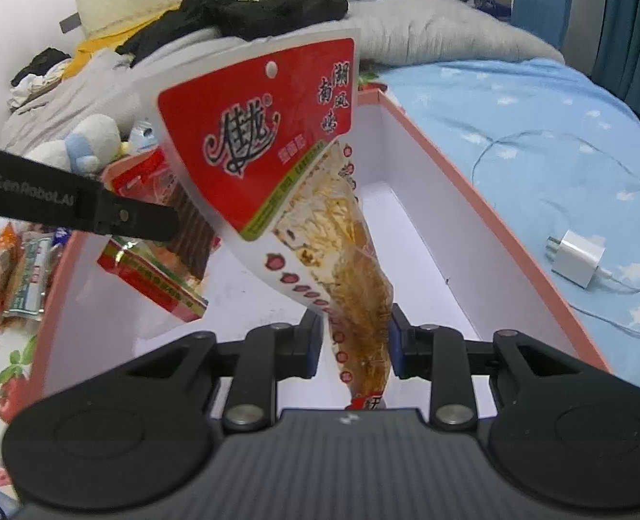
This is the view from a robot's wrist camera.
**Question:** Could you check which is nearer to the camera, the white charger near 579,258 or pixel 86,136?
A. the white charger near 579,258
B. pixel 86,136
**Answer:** A. the white charger near 579,258

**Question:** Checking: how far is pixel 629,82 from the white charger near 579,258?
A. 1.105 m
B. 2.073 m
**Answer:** B. 2.073 m

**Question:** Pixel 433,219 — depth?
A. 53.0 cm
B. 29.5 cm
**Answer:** B. 29.5 cm

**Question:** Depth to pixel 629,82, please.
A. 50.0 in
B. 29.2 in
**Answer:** A. 50.0 in

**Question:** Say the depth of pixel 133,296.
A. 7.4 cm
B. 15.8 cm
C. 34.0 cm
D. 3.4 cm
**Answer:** C. 34.0 cm

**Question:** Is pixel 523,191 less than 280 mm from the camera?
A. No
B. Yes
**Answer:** A. No

